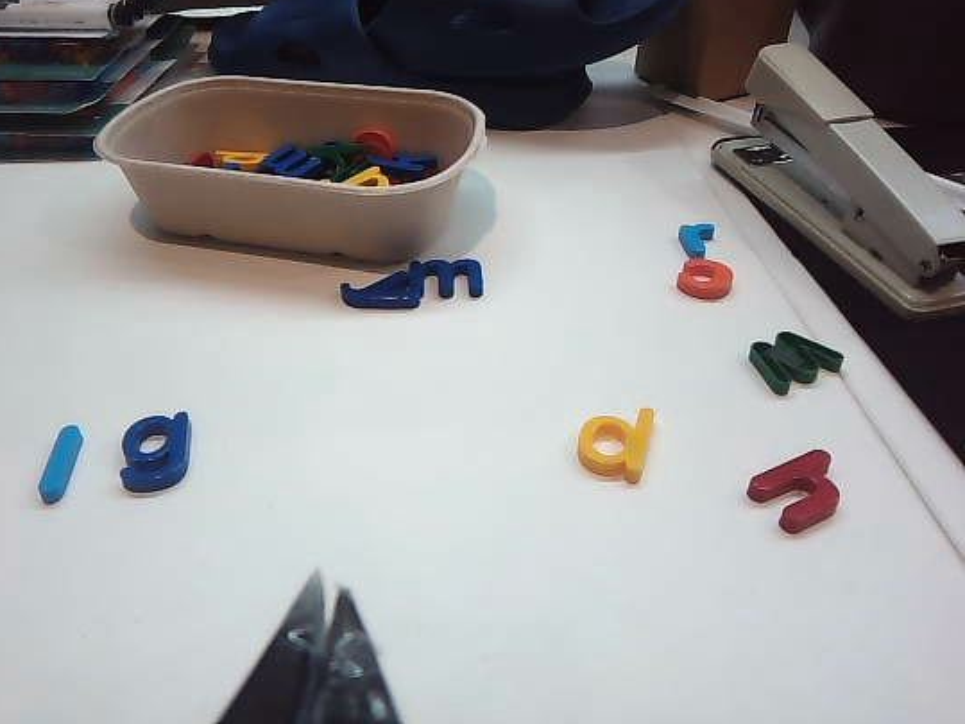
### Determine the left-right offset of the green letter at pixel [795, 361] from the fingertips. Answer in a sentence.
To line the gripper up with the green letter at pixel [795, 361], it needs to move 0.155 m to the right.

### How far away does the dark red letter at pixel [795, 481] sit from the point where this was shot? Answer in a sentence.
The range from the camera to the dark red letter at pixel [795, 481] is 0.265 m.

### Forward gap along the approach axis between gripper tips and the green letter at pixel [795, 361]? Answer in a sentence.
Along the gripper's pointing direction, the green letter at pixel [795, 361] lies ahead of the fingertips by 0.192 m.

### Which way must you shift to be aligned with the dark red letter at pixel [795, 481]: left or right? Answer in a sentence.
To grasp the dark red letter at pixel [795, 481], the jaws have to slide right.

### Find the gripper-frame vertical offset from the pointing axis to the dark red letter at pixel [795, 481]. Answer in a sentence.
For the arm to point straight at the dark red letter at pixel [795, 481], its up/down shift in the gripper frame is 0.109 m down.

